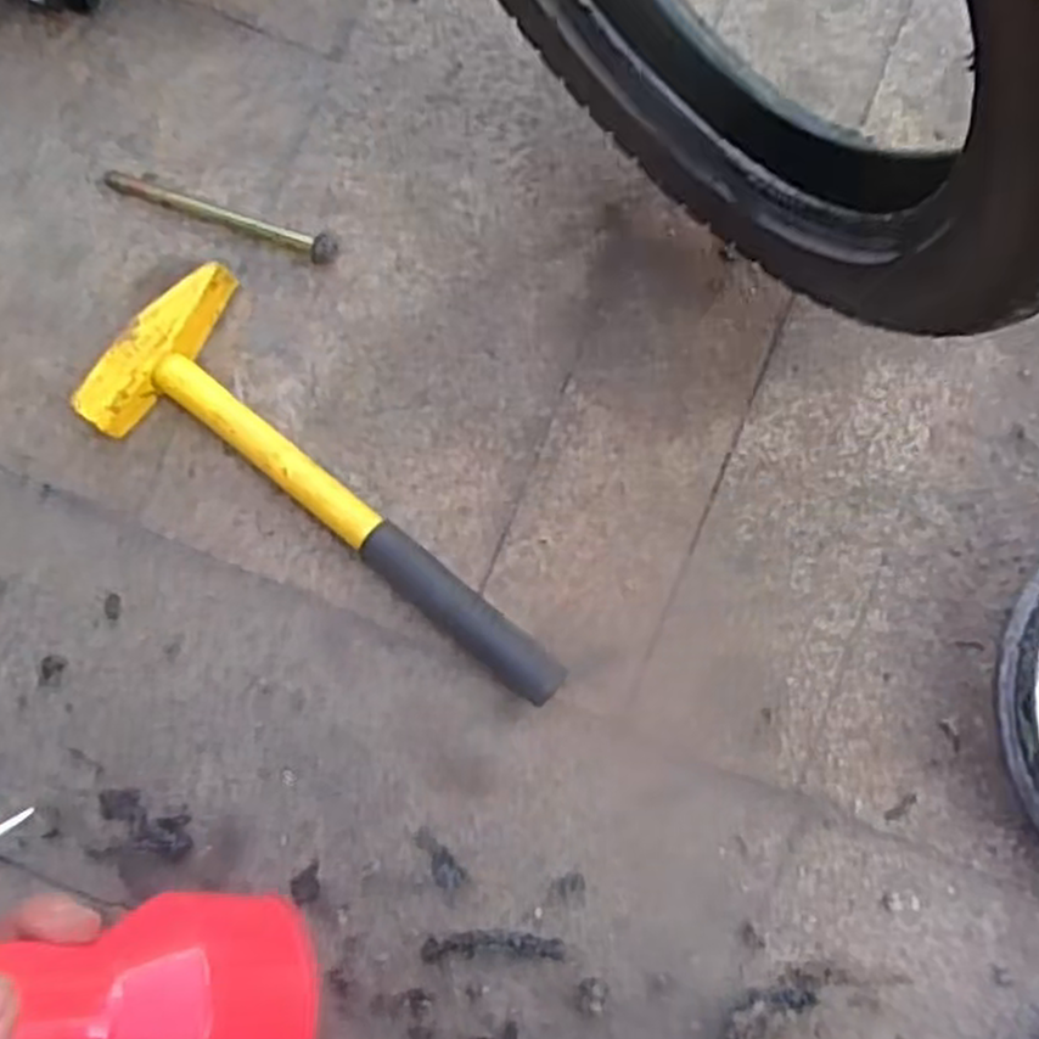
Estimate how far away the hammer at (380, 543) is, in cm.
54.2
